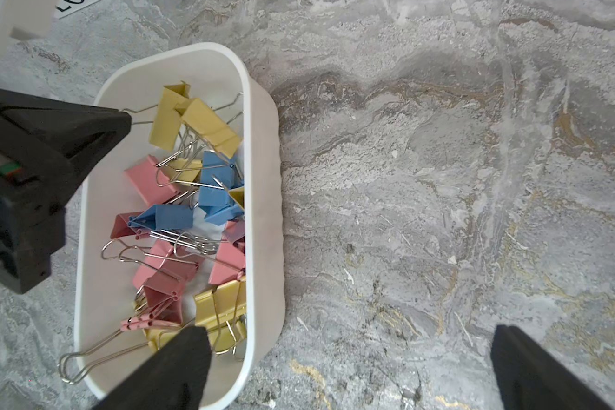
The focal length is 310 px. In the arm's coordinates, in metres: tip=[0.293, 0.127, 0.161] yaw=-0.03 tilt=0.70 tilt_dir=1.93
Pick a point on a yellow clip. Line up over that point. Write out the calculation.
Yellow clip: pixel (199, 116)
Going straight down, the gripper lands at: (416, 272)
Gap right in the picture ≈ -0.175 m
Gap up in the picture ≈ 0.116 m
Picture right, in the arm's axes = (cos(yaw), sin(yaw)) = (cos(-0.03), sin(-0.03)) = (1.000, -0.030)
Picture up, in the arm's axes = (-sin(yaw), cos(yaw)) = (0.030, 1.000)
Move = gap right × picture right + gap up × picture up = -0.175 × (1.000, -0.030) + 0.116 × (0.030, 1.000) = (-0.172, 0.121) m
New position = tip + move = (0.293, 0.127) + (-0.172, 0.121) = (0.121, 0.248) m
Length of the move = √((-0.172)² + 0.121²) = 0.210 m
Already lined up (within 0.02 m)? 0.210 ≥ 0.02, so no
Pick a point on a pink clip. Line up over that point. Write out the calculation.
Pink clip: pixel (146, 176)
Going straight down, the gripper lands at: (416, 272)
Gap right in the picture ≈ -0.240 m
Gap up in the picture ≈ 0.071 m
Picture right, in the arm's axes = (cos(yaw), sin(yaw)) = (cos(-0.03), sin(-0.03)) = (1.000, -0.030)
Picture up, in the arm's axes = (-sin(yaw), cos(yaw)) = (0.030, 1.000)
Move = gap right × picture right + gap up × picture up = -0.240 × (1.000, -0.030) + 0.071 × (0.030, 1.000) = (-0.238, 0.078) m
New position = tip + move = (0.293, 0.127) + (-0.238, 0.078) = (0.055, 0.205) m
Length of the move = √((-0.238)² + 0.078²) = 0.250 m
Already lined up (within 0.02 m)? 0.250 ≥ 0.02, so no
